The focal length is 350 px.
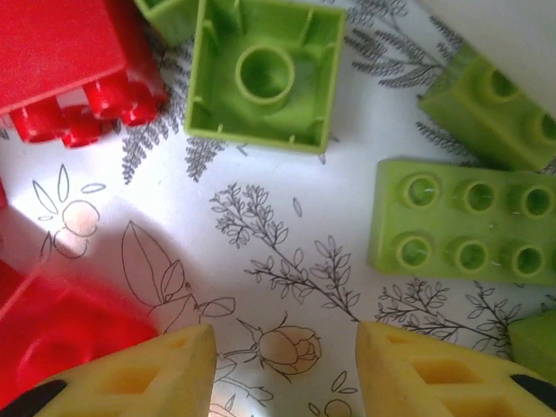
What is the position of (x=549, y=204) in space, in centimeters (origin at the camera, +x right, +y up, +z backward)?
(7.3, 0.1, -9.2)

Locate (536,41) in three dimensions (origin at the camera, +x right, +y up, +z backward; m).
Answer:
(0.052, 0.033, -0.068)

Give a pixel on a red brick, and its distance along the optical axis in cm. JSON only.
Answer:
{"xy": [64, 53], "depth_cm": 6.6}

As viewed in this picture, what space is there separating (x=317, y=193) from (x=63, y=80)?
0.220ft

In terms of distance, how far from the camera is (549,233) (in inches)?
3.79

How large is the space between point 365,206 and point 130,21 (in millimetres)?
77

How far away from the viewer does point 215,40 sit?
0.083 m

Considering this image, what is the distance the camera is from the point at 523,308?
0.109 meters

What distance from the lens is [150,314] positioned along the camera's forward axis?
0.104m

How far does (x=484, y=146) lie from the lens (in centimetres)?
9.4

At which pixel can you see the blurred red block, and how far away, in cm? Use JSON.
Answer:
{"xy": [55, 332], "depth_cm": 9.4}

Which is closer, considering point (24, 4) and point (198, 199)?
point (24, 4)

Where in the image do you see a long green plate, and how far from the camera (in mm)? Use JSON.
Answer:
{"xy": [468, 228], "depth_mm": 95}

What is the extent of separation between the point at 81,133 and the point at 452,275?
0.339ft

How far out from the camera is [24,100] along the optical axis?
6.7cm

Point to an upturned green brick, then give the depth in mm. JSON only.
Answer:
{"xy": [266, 71], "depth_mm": 85}

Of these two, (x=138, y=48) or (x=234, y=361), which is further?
(x=234, y=361)

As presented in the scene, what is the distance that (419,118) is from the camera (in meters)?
0.102

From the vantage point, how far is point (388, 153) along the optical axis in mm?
102

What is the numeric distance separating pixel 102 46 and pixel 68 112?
20mm
